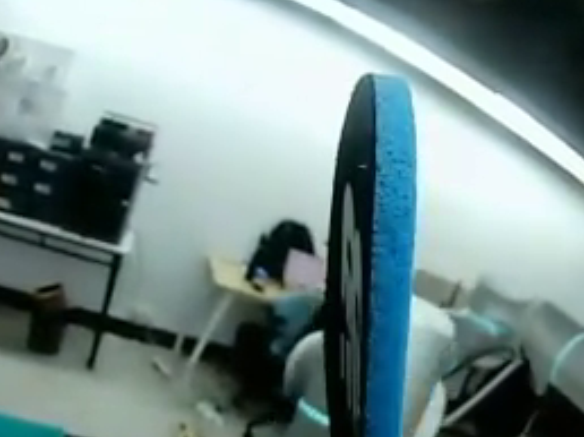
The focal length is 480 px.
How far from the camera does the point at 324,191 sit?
10.616 feet

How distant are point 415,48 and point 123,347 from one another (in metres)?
2.636

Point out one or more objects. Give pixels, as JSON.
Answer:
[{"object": "insole", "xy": [370, 345]}]

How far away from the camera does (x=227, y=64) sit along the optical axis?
291.2 cm

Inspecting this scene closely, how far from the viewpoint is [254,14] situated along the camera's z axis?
290.9 cm

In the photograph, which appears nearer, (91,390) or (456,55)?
(91,390)

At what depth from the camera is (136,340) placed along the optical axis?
3125 millimetres

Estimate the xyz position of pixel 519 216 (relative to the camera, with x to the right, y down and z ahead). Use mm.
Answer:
(1875, -79, 3691)

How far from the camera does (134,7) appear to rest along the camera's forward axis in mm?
2711

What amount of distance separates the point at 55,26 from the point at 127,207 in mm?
1335

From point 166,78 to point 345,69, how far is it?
115.3 centimetres

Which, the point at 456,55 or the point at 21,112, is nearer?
the point at 21,112

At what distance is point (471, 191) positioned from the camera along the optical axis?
3.548 metres

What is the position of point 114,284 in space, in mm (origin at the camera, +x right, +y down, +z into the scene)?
(-1122, 354, 2847)

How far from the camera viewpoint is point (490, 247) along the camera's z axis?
366.5 cm

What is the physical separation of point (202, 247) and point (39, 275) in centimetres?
113.0

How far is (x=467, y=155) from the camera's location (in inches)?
137.30

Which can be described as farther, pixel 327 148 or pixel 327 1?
pixel 327 148
